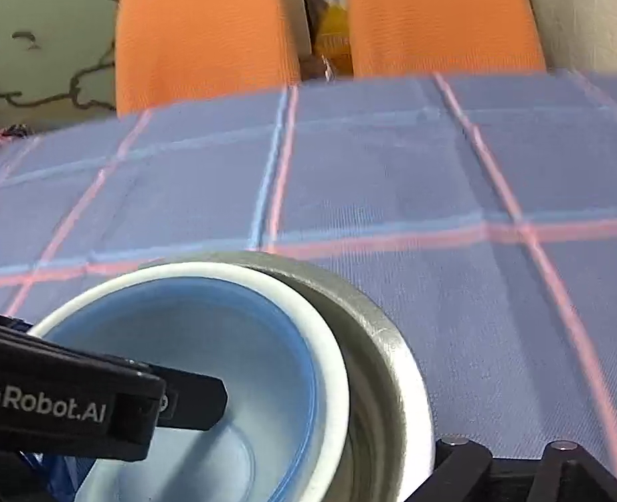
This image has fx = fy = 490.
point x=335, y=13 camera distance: 114.4 centimetres
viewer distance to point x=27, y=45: 134.0 centimetres
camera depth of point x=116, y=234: 31.5 centimetres
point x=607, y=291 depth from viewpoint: 21.8 centimetres
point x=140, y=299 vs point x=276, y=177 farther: point x=276, y=177
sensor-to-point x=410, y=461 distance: 9.7 centimetres
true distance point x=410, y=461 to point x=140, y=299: 8.7 centimetres
